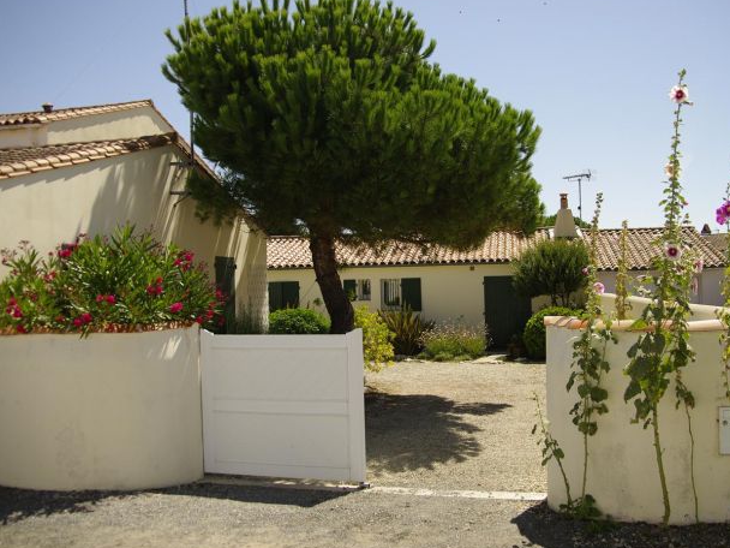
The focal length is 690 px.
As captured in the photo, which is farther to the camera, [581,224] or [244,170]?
[581,224]

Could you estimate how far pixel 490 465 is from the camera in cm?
760

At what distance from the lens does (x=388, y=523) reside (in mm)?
5462

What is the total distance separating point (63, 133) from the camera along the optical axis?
12255 mm

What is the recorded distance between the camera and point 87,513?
231 inches

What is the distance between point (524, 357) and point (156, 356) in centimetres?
1337

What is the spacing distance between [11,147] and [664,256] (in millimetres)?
10552

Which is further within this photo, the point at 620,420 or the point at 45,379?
the point at 45,379

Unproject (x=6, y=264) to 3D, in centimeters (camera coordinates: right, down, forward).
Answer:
(-377, -10, 745)

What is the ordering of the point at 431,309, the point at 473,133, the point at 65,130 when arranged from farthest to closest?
1. the point at 431,309
2. the point at 65,130
3. the point at 473,133

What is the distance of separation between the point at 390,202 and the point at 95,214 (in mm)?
3955

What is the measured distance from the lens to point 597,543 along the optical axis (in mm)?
4871

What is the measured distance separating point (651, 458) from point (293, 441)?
128 inches

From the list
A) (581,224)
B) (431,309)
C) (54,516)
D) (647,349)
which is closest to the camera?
(647,349)

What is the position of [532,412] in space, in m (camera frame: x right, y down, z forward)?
(2.63, 2.18, 10.69)

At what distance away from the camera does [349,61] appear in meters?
10.5

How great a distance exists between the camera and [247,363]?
6.80 meters

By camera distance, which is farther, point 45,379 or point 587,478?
point 45,379

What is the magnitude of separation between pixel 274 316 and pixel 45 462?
25.5ft

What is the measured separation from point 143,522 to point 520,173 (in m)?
7.95

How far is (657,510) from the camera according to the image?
5084 mm

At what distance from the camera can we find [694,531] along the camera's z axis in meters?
4.92

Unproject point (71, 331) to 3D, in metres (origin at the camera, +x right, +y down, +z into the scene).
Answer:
(-2.70, 0.52, 6.50)
